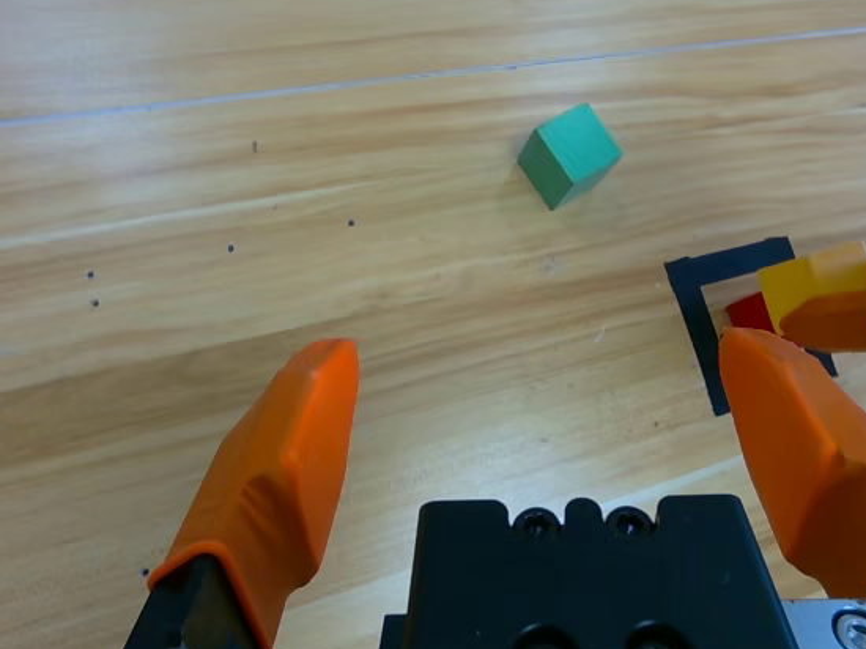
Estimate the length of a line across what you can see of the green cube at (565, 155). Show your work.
Physical span ≈ 5.3 cm
Edges: (531, 179), (604, 130)
Apparent span = sqrt((604 - 531)^2 + (179 - 130)^2) = 88 px
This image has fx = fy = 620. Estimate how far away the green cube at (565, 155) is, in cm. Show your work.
Distance = focal length * physical span / apparent span = 620 * 5.3 / 88 = 37.3 cm
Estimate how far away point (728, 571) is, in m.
0.071
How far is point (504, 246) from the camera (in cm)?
38.0
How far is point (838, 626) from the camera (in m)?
0.071
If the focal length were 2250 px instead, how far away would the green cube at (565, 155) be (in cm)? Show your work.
Distance = focal length * physical span / apparent span = 2250 * 5.3 / 88 = 135.5 cm
